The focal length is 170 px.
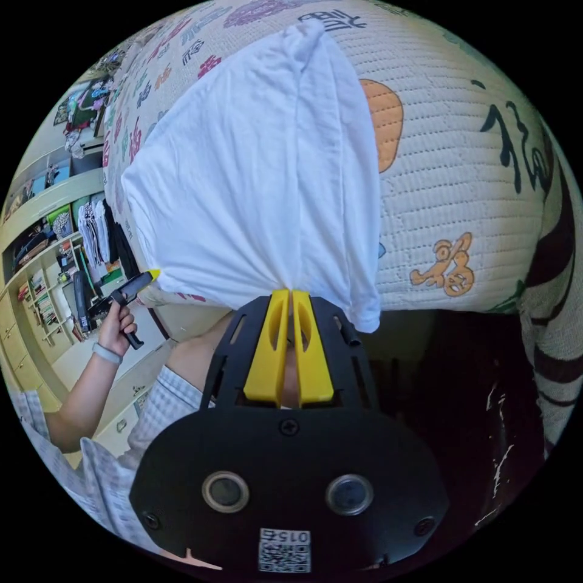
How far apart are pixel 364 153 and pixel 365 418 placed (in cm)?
15.5

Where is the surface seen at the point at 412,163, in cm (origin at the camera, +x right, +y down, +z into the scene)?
(8.7, -9.6, 8.3)

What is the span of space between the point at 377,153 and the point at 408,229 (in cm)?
6.3

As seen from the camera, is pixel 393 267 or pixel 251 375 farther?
pixel 393 267

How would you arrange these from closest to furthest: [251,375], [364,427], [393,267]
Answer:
1. [364,427]
2. [251,375]
3. [393,267]

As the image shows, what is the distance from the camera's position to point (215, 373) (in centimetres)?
6.5

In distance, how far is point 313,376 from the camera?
0.213ft

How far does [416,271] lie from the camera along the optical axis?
120mm

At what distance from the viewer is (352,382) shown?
62mm

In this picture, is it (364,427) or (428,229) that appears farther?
(428,229)

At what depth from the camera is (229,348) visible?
0.076 m

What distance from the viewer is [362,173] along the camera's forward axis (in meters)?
0.102

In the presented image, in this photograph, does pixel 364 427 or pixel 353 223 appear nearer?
pixel 364 427

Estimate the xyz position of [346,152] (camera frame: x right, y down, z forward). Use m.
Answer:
(0.041, -0.108, 0.098)

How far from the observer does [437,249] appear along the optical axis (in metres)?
0.102

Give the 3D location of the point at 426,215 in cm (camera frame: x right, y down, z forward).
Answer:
(9.9, -5.9, 9.6)

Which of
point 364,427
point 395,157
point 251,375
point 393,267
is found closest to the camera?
point 364,427

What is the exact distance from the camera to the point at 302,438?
0.135 ft

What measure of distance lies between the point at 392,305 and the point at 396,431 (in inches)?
5.20

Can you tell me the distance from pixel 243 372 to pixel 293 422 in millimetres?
30

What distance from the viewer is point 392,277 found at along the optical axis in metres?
0.132

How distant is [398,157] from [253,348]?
15.8 centimetres

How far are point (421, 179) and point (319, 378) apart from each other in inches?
5.73
